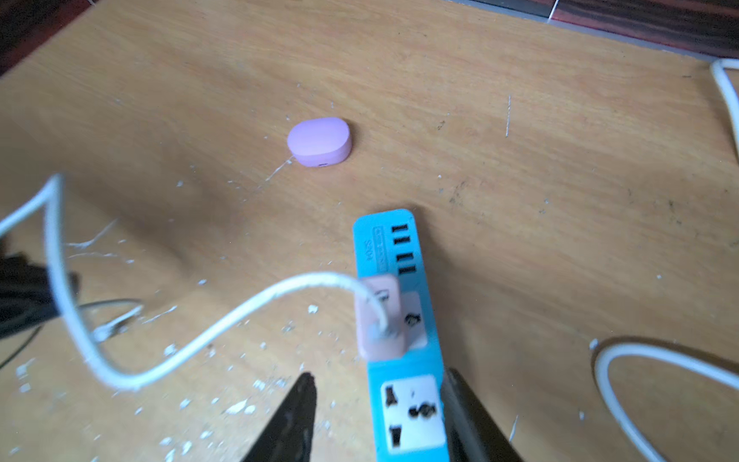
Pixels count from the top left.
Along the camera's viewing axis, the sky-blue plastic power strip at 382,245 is 21 centimeters out.
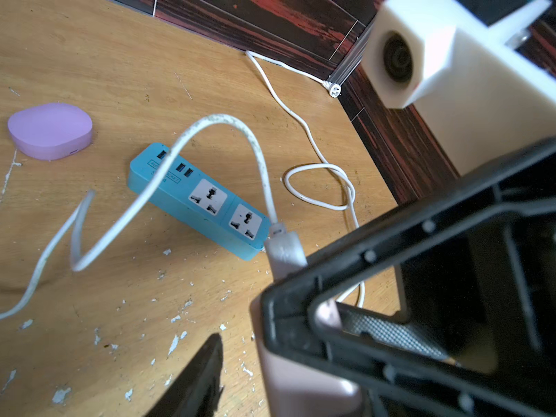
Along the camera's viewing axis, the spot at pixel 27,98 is 24 centimeters out.
